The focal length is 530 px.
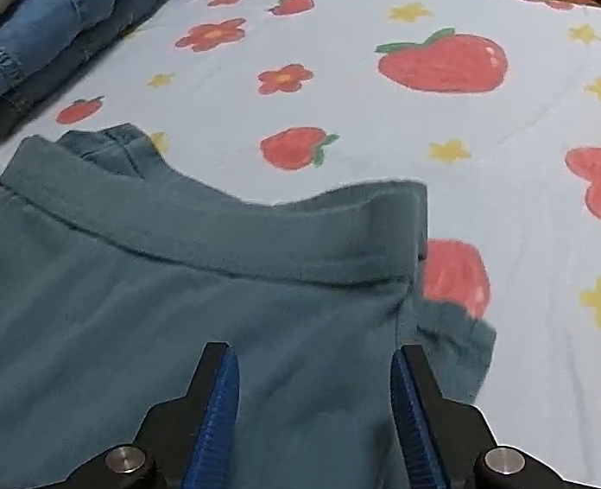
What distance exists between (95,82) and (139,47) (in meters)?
0.050

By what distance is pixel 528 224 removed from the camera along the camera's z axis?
0.689 feet

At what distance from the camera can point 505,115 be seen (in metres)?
0.261

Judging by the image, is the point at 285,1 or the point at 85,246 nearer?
the point at 85,246

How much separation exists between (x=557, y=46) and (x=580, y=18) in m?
0.053

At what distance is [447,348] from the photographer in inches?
6.61

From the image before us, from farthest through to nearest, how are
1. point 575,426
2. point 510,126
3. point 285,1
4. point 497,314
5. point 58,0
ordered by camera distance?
point 285,1 → point 58,0 → point 510,126 → point 497,314 → point 575,426

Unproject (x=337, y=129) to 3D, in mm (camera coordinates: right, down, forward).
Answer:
(18, -57, 271)

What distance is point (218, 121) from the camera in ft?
0.956

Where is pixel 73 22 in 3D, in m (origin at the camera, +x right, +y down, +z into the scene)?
(-0.156, -0.150, 0.333)

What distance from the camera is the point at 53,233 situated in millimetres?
208

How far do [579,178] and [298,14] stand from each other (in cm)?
24.2

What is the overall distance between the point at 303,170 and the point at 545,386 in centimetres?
14.3

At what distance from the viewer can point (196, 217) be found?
0.686 ft

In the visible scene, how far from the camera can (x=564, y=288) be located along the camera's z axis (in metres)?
0.186

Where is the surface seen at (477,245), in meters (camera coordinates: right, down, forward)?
(0.068, 0.001, 0.206)

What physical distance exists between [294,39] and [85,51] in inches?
6.28

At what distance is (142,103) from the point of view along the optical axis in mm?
322

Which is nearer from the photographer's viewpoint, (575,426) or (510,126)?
(575,426)

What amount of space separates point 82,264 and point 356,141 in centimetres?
13.9

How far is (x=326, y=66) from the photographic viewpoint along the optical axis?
31.8 cm

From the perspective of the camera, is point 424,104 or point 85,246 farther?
point 424,104

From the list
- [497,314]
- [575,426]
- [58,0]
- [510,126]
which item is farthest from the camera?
[58,0]
